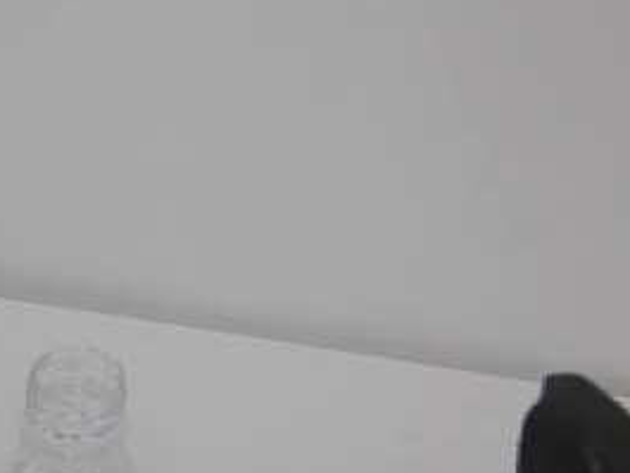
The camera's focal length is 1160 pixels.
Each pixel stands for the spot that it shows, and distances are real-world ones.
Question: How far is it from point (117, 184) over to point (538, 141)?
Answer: ~227 millimetres

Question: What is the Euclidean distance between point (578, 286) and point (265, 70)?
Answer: ~214 millimetres

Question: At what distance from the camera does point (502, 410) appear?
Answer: ~649 millimetres

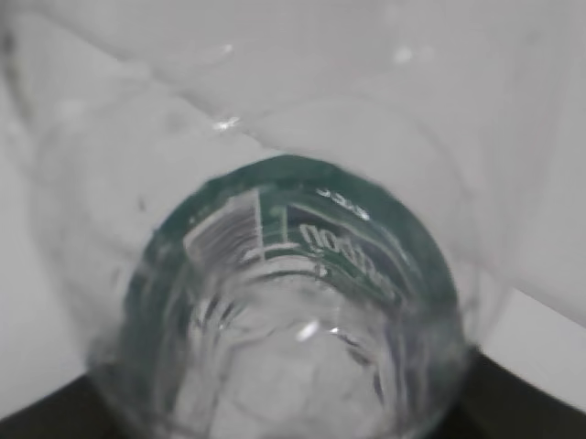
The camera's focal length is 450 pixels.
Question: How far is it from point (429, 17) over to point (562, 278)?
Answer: ~271 millimetres

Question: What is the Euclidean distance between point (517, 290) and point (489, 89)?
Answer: ~210 millimetres

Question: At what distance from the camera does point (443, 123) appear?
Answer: ~407 millimetres

